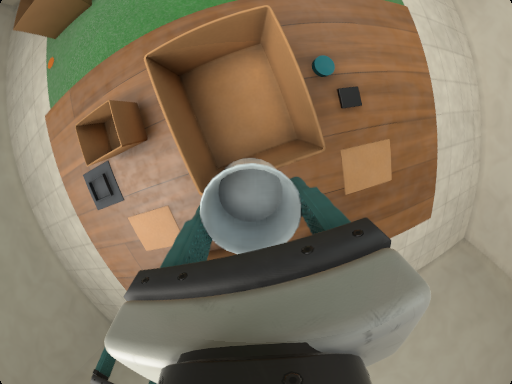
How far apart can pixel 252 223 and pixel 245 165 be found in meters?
0.08

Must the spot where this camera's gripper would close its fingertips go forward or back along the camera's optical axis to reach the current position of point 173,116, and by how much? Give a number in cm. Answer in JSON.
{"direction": "forward", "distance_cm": 7.1}

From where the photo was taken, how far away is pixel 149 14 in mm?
790

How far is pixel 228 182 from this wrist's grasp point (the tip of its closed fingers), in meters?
0.03

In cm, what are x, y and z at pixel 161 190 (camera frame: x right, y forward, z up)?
(-23.6, 44.0, 0.4)

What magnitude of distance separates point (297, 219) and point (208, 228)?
0.07 meters

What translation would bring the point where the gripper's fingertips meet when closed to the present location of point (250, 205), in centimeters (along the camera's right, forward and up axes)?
(-0.2, 0.9, -0.5)

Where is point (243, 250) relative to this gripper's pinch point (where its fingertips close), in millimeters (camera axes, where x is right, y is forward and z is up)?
(-7, -26, -42)

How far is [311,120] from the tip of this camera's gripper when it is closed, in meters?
0.16

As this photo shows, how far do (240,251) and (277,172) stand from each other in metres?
0.07

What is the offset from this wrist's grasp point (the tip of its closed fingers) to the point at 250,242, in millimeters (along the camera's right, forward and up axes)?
(-1, -16, -37)

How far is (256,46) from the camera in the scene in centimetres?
32.7

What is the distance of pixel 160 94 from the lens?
0.747ft

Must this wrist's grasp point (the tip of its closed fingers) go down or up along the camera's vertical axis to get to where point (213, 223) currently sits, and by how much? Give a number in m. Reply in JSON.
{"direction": "down", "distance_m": 0.018}

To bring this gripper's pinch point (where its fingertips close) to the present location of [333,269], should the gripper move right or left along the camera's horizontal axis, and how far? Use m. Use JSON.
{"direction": "right", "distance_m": 0.028}

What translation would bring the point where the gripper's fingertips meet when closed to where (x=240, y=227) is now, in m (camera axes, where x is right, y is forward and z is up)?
(-0.011, 0.003, -0.027)

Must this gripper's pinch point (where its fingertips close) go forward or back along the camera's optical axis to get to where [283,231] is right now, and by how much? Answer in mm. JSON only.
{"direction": "back", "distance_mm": 24}

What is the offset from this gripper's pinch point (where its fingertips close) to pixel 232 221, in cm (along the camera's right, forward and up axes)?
(-2.0, 0.5, -2.1)

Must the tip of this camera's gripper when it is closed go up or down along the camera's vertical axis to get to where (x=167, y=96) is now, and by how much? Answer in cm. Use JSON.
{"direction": "up", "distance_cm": 15.7}

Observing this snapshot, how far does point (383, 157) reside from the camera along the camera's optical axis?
0.43m
